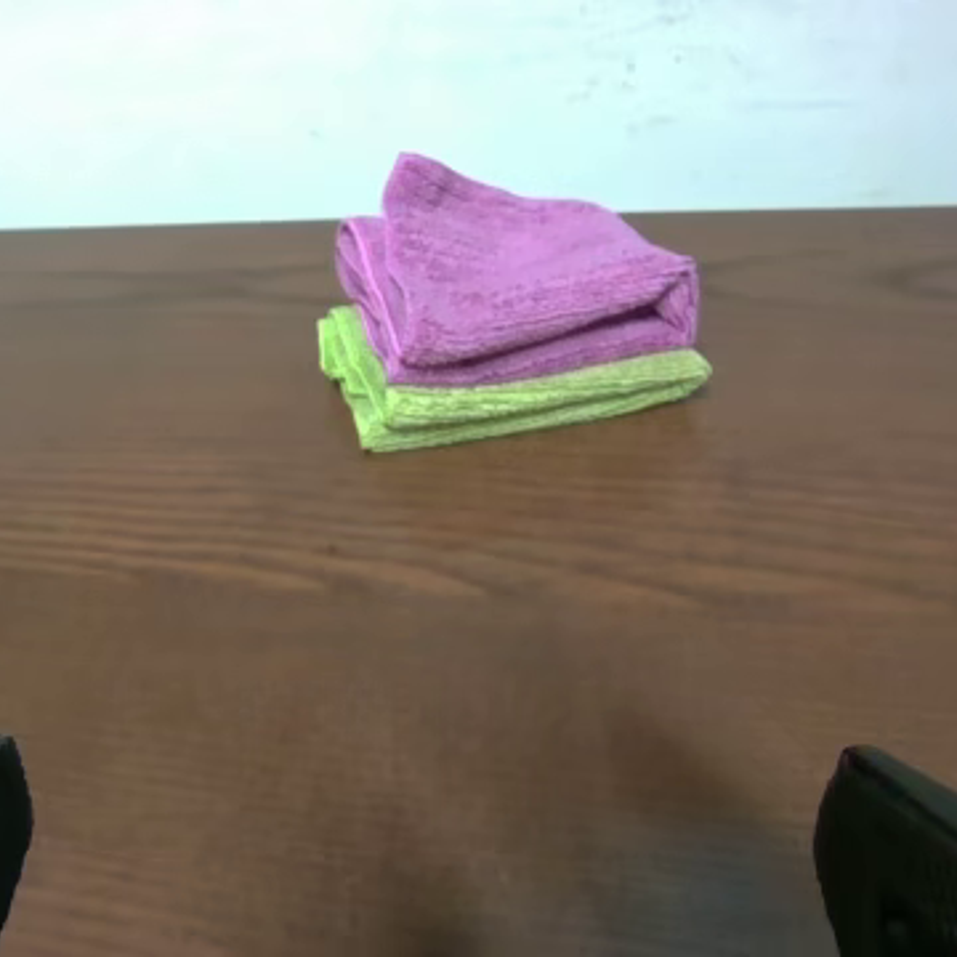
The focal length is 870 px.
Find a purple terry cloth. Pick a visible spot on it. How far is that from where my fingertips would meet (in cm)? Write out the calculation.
Where the fingertips would meet: at (407, 785), depth ≈ 9.5 cm
Purple terry cloth: at (511, 288), depth ≈ 36.9 cm
Ahead = object depth − fingertip depth = 36.9 − 9.5 = 27.4 cm
Right of the fingertips ≈ 4.2 cm
Down from the fingertips ≈ -11.5 cm
Straight-line distance = √(ahead² + right² + down²) = √(27.4² + 4.2² + (-11.5)²) = 30.0 cm
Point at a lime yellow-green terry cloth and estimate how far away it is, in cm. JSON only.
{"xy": [413, 416], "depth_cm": 37.1}
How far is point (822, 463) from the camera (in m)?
0.358
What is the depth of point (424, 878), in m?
0.236
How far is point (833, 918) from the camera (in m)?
0.092
